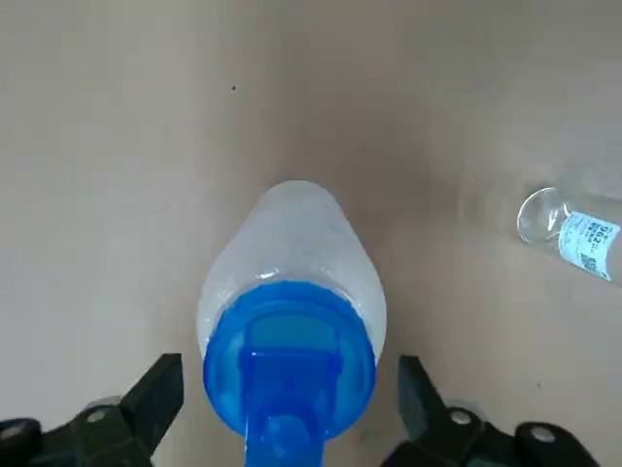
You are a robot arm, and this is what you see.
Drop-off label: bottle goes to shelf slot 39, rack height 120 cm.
Which is farther away in this picture, the point at (x=302, y=380) or the point at (x=106, y=156)? The point at (x=106, y=156), it's more distant.
How far does the point at (x=106, y=156) sit from the blue-capped bottle @ (x=289, y=283)? approx 29.3 centimeters
Tell me how far into the scene the blue-capped bottle @ (x=289, y=283) sits, measured from the camera. 13.4 centimeters.
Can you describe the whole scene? A translucent white bottle with a bright blue lid sits between two black gripper jaws, over a plain beige surface. At the right edge, a clear container with a pale label printed with a square code is partly in view.
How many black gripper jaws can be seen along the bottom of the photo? Two jaws
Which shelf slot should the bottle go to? Slot 39
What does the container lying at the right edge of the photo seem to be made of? It seems to be made of clear glass or a glass-like clear plastic.
